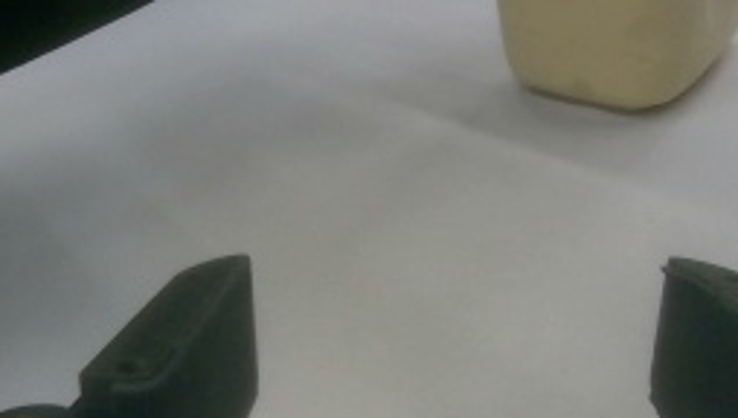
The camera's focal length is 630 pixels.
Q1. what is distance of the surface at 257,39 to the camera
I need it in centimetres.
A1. About 42.2 cm

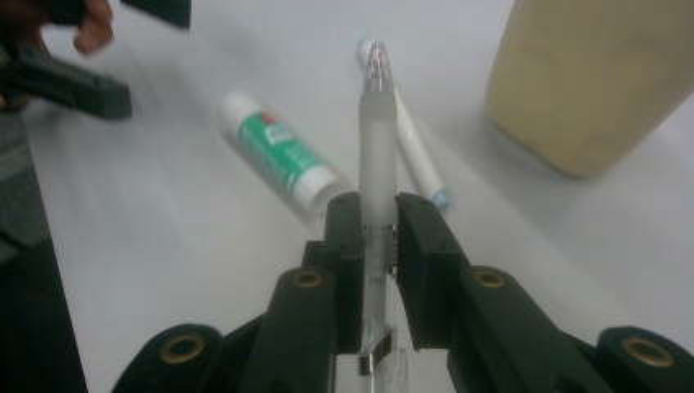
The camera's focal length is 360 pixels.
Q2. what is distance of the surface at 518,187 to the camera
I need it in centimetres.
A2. About 20.6 cm

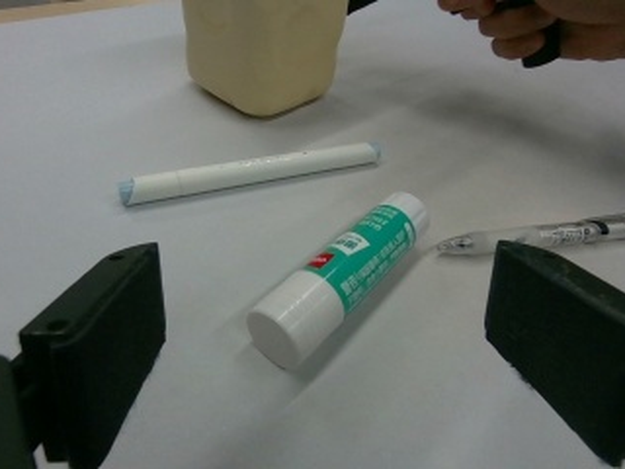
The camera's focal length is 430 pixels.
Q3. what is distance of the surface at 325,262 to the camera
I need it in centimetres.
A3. About 16.3 cm

